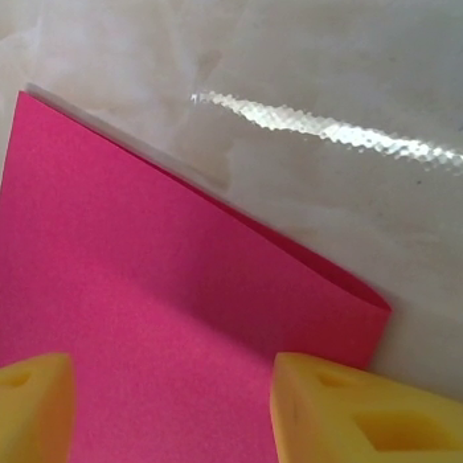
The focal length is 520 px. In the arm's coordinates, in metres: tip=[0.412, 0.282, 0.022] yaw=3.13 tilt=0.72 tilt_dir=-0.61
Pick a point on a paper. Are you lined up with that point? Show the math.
Paper: at (121, 269)
Where the gripper would land if lowered vertically: (207, 358)
Gap right in the image ≈ -0.022 m
Gap up in the image ≈ 0.015 m
Image right, in the arm's axes = (cos(yaw), sin(yaw)) = (cos(3.13), sin(3.13)) = (-1.000, 0.012)
Image up, in the arm's axes = (-sin(yaw), cos(yaw)) = (-0.012, -1.000)
Move = gap right * image right + gap up * image up = -0.022 * (-1.000, 0.012) + 0.015 * (-0.012, -1.000) = (0.022, -0.015) m
New position = tip + move = (0.412, 0.282) + (0.022, -0.015) = (0.434, 0.267) m
Length of the move = sqrt(0.022^2 + (-0.015)^2) = 0.027 m
Lined up (within 0.02 m)? 0.027 >= 0.02, so no
